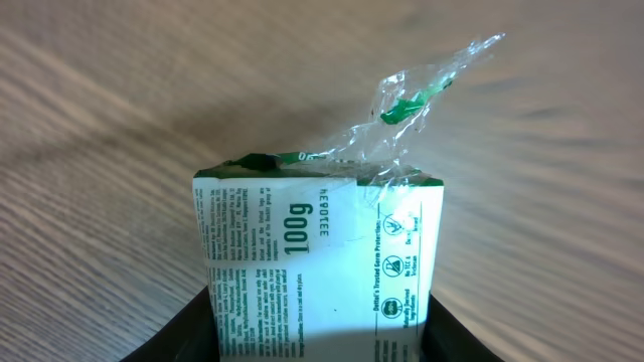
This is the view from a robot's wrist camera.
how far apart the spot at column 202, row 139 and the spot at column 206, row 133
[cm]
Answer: 0.4 centimetres
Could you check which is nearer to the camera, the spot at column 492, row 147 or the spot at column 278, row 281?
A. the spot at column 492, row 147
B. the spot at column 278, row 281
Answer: B
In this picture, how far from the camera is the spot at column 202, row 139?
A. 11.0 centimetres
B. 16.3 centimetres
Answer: B
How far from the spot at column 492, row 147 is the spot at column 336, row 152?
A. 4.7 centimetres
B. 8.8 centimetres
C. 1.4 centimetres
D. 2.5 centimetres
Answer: B
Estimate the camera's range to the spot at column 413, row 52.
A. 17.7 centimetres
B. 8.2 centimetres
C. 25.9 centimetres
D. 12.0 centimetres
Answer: A
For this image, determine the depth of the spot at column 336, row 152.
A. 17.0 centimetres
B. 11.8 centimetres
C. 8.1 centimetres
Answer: A
